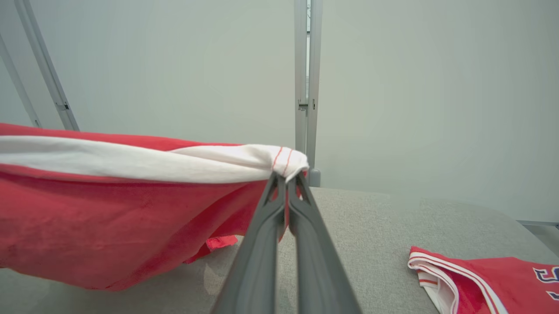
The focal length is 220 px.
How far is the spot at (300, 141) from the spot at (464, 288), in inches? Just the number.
23
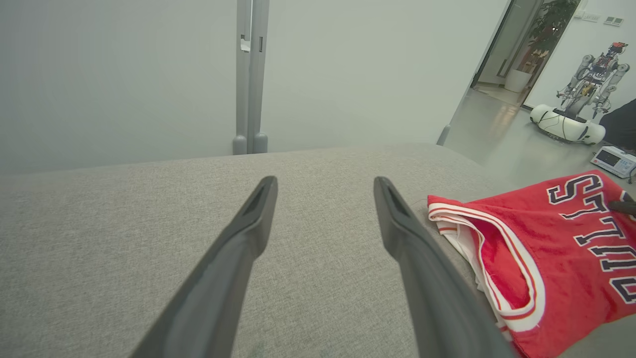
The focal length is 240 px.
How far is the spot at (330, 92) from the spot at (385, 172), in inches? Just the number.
17
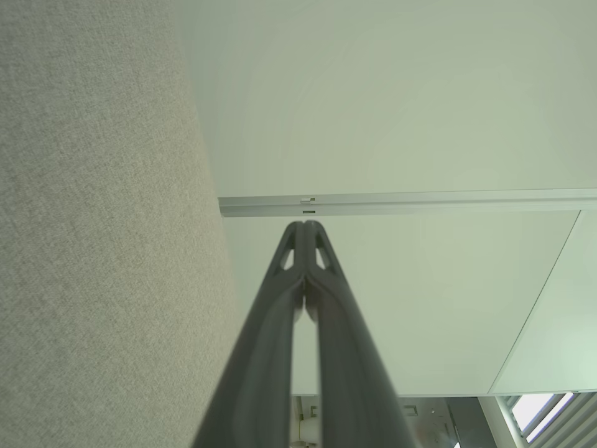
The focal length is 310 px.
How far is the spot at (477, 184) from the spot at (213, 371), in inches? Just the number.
28
